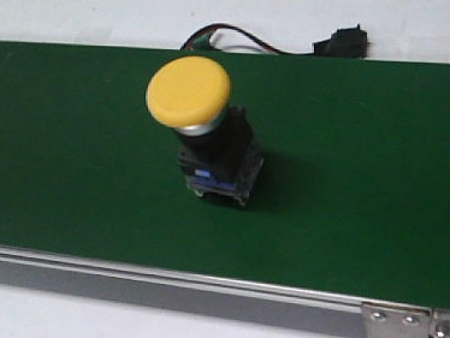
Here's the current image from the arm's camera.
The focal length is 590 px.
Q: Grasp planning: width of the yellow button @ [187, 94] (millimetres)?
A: Approximately 36 mm.
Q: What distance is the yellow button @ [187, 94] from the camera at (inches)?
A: Approximately 10.1 in.
